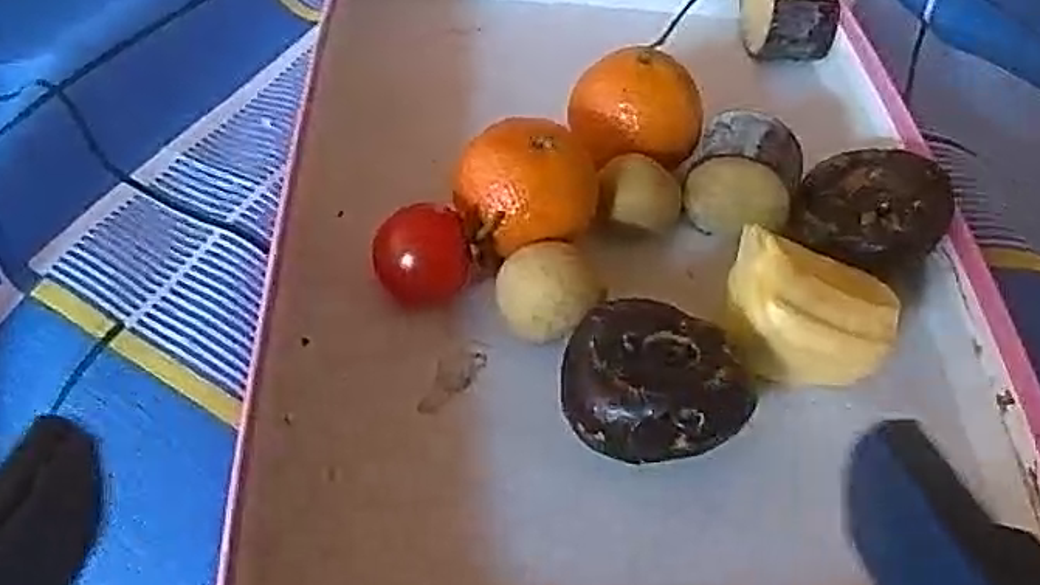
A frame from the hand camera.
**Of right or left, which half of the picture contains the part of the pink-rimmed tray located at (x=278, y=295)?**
left

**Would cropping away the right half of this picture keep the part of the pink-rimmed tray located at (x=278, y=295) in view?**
yes

